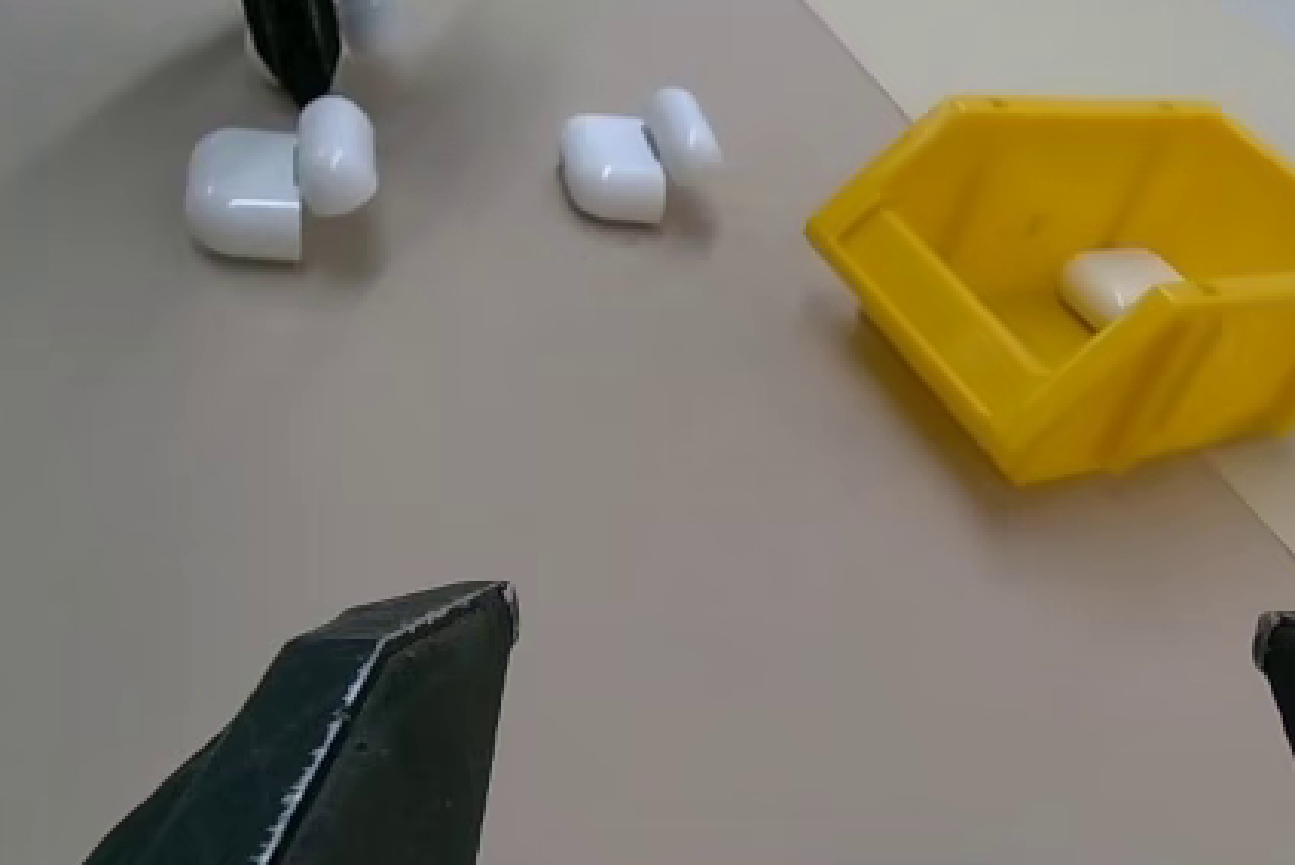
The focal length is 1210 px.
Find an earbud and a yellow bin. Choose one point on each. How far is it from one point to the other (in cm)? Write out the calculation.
Earbud: at (251, 178), depth ~ 32.9 cm
Yellow bin: at (957, 230), depth ~ 41.7 cm
Difference in the image plane ~ 20.5 cm
Depth difference = 41.7 - 32.9 = 8.8 cm
Straight-line distance = sqrt(difference in the image plane**2 + depth difference**2) = sqrt(20.5**2 + 8.8**2) = 22.3 cm
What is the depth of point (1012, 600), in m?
0.325
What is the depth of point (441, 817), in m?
0.082
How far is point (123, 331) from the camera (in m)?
0.301
